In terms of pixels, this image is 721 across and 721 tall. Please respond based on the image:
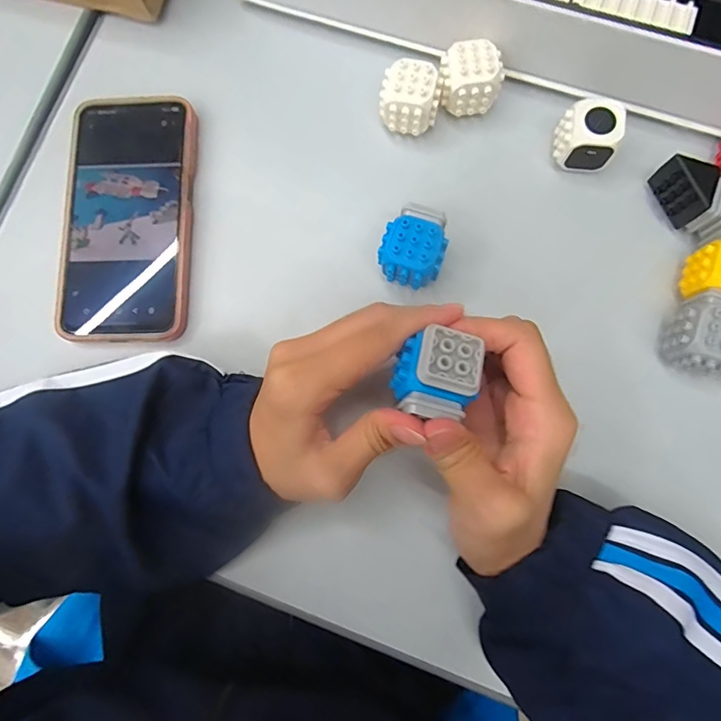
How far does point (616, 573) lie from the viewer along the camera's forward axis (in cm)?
21.1

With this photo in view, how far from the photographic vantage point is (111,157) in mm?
309

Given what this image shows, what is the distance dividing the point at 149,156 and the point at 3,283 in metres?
0.144

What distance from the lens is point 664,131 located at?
30.2 cm

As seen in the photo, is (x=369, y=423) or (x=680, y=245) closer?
(x=369, y=423)

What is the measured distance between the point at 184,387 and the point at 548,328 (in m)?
0.224

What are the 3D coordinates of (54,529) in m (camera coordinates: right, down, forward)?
(-0.154, 0.085, 0.231)

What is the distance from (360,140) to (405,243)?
105mm

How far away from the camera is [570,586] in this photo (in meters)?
0.203

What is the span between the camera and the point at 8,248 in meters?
0.327

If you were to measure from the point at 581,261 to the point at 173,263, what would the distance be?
0.874 ft

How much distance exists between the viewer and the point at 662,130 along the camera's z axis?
0.991 ft

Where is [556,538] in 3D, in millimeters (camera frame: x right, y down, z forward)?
(90, 82, 211)

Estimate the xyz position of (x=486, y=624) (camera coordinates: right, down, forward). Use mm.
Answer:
(66, 139, 241)

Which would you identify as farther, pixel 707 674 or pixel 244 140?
pixel 244 140

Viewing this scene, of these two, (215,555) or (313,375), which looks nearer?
(313,375)

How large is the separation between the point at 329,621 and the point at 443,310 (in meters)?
0.195

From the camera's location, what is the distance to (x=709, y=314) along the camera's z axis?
25.1cm

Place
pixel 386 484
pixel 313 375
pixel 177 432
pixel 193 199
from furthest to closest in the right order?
1. pixel 193 199
2. pixel 386 484
3. pixel 177 432
4. pixel 313 375

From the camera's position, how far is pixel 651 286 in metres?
0.289

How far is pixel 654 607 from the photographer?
20.4cm

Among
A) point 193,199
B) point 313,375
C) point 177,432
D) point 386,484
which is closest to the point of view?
point 313,375

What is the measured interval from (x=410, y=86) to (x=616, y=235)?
163 millimetres
